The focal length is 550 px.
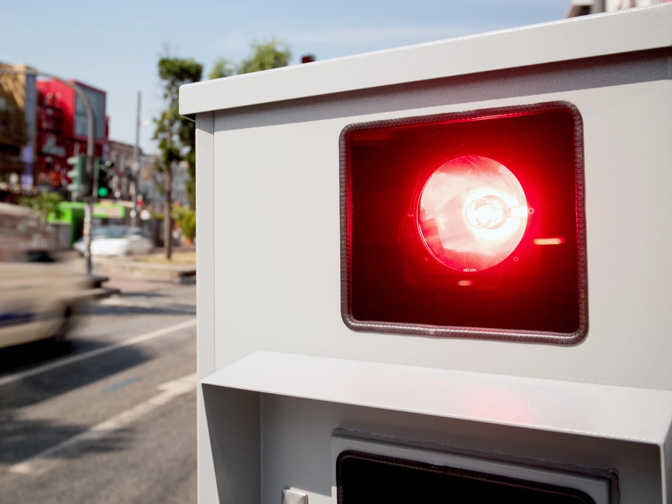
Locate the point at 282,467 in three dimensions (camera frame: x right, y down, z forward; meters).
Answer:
(-0.13, 0.53, 1.34)

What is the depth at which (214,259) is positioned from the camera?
1.38m

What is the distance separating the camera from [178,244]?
1602 inches

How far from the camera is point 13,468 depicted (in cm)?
391

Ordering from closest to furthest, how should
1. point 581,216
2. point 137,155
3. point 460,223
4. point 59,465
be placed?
1. point 581,216
2. point 460,223
3. point 59,465
4. point 137,155

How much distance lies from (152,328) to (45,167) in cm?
4229

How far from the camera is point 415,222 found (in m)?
1.20

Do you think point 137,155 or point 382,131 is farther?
point 137,155

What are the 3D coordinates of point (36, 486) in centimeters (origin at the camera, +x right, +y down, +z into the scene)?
(-197, 154, 364)

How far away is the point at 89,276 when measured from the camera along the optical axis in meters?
12.9

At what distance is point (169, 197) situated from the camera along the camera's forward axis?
22.0 m

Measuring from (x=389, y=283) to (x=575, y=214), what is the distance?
1.36 ft

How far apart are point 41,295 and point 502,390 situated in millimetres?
6948

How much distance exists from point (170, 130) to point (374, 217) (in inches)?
814

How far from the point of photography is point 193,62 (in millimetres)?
21107

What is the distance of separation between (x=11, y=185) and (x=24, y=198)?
1288 millimetres

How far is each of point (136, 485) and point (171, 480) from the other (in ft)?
0.73

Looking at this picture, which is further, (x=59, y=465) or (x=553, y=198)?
(x=59, y=465)

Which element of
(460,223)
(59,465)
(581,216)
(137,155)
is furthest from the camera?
(137,155)

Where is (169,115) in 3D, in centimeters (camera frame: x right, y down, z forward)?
(-616, -506, 2041)

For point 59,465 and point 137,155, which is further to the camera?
point 137,155

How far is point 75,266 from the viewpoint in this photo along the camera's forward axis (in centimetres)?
761

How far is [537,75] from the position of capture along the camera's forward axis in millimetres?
1035
